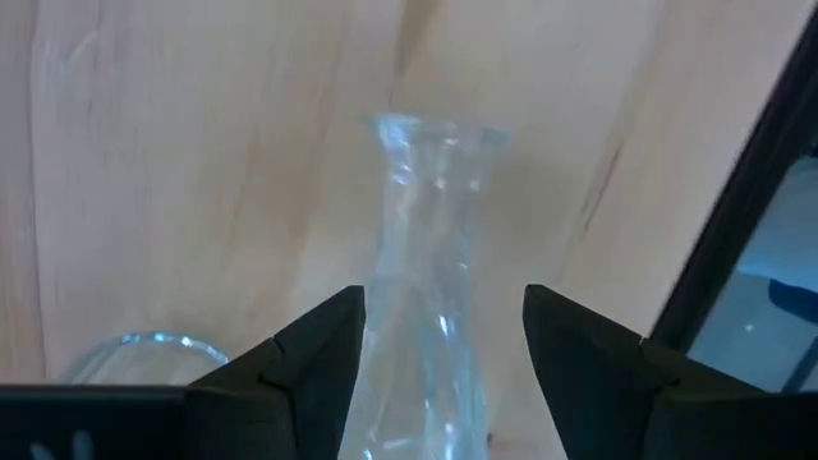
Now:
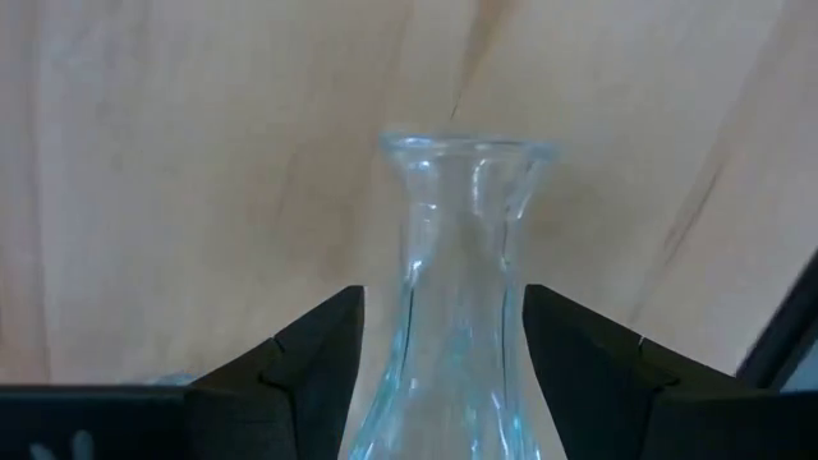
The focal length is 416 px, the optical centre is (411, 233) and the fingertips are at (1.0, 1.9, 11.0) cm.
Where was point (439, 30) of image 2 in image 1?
[374, 27]
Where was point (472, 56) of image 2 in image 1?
[402, 51]
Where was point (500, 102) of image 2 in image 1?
[429, 91]
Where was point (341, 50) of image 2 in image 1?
[294, 49]
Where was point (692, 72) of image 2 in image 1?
[589, 67]
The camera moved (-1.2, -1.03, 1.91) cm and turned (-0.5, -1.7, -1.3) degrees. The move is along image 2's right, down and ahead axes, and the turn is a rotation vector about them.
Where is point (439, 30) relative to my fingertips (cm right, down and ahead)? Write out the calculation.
Match in image 1: (374, 27)
Lens distortion: small
Corrected for the turn = (374, 27) rotated by (0.5, 1.7, 1.3) degrees = (391, 22)
Disparity in x = 391 − 439 = -48 px
Pixels from centre = 391 − 411 = -20 px
Depth = (focal length × move right − pixels from centre × move ahead) / disparity = (416 × (-1.2) − (-20) × 1.91) / (-48) = (-499.2 − (-38.2)) / (-48) = -461 / (-48) = 9.6 cm
Right of the camera = (x − centre x) × depth / focal length = (439 − 411) × 9.6 / 416 = 0.6 cm
Down from the camera = (y − centre y) × depth / focal length = (30 − 233) × 9.6 / 416 = -4.7 cm
From the fingertips = (right, down, depth) − fingertips = (0.6, -4.7, 9.6) − (1.0, 1.9, 11.0) = (-0.4, -6.6, -1.4) cm
Is that point where the fingertips would close? no
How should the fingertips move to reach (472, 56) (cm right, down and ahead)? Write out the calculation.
Match in image 1: (402, 51)
Lens distortion: small
Corrected for the turn = (402, 51) rotated by (0.5, 1.7, 1.3) degrees = (419, 47)
Disparity in x = 419 − 472 = -53 px
Pixels from centre = 419 − 411 = 8 px
Depth = (focal length × move right − pixels from centre × move ahead) / disparity = (416 × (-1.2) − 8 × 1.91) / (-53) = (-499.2 − 15.28) / (-53) = -514.48 / (-53) = 9.7 cm
Right of the camera = (x − centre x) × depth / focal length = (472 − 411) × 9.7 / 416 = 1.4 cm
Down from the camera = (y − centre y) × depth / focal length = (56 − 233) × 9.7 / 416 = -4.1 cm
From the fingertips = (right, down, depth) − fingertips = (1.4, -4.1, 9.7) − (1.0, 1.9, 11.0) = (0.4, -6.0, -1.3) cm
Is that point where the fingertips would close? no
